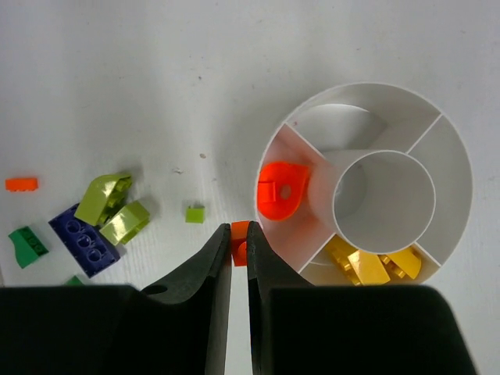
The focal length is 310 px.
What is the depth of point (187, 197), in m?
0.289
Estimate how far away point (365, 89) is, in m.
0.207
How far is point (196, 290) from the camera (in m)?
0.071
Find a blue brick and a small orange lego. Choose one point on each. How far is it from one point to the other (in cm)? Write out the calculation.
Blue brick: at (91, 249), depth ≈ 27.8 cm
Small orange lego: at (28, 183), depth ≈ 27.6 cm
Offset in the image plane ≈ 8.2 cm
Depth offset = 27.8 − 27.6 = 0.2 cm
Straight-line distance = √(offset in the image plane² + depth offset²) = √(8.2² + 0.2²) = 8.2 cm
